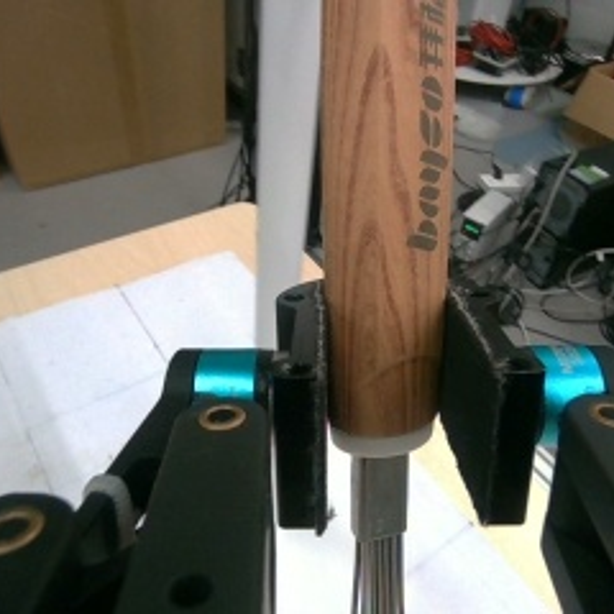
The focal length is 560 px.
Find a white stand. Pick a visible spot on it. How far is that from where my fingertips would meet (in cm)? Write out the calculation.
Where the fingertips would meet: pixel (368, 338), depth ~ 11.2 cm
White stand: pixel (287, 165), depth ~ 18.9 cm
Forward = object depth - fingertip depth = 18.9 - 11.2 = 7.7 cm
Right of the fingertips ~ -2.1 cm
Down from the fingertips ~ -5.5 cm
Total distance = sqrt(forward**2 + right**2 + down**2) = sqrt(7.7**2 + (-2.1)**2 + (-5.5)**2) = 9.7 cm
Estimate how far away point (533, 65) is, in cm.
265.7
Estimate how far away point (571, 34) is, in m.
2.922
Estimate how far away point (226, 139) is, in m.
2.079
